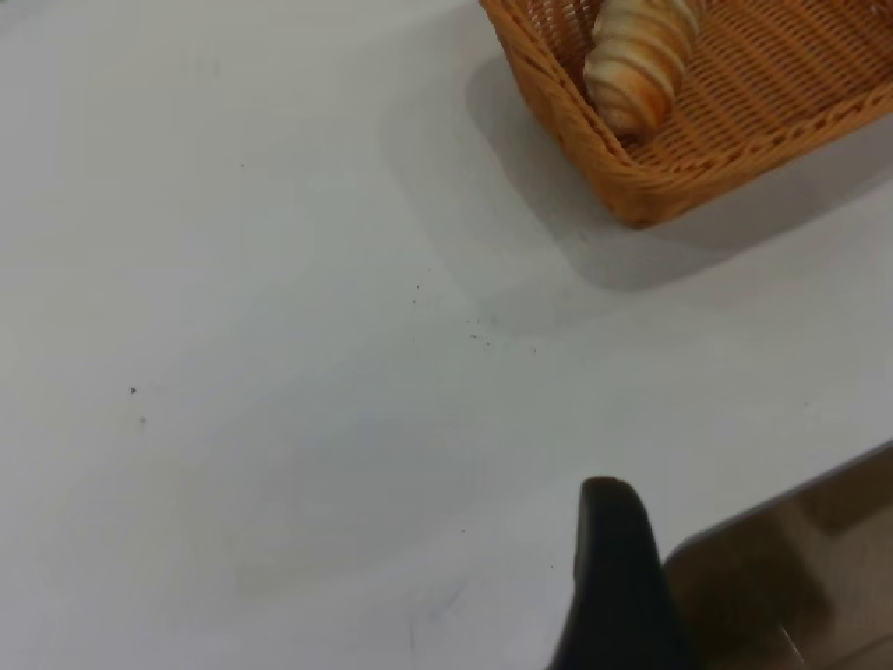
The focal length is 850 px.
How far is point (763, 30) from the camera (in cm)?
56.1
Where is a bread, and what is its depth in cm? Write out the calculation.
Pixel: (636, 63)
Opposite edges: (593, 50), (686, 75)
Size in the image = sqrt((686 - 593)^2 + (75 - 50)^2) = 96 px
True size: about 5.7 cm
Depth = focal length * true size / size in the image = 850 * 5.7 / 96 = 50.5 cm
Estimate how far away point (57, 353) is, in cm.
49.8
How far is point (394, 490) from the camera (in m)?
0.446
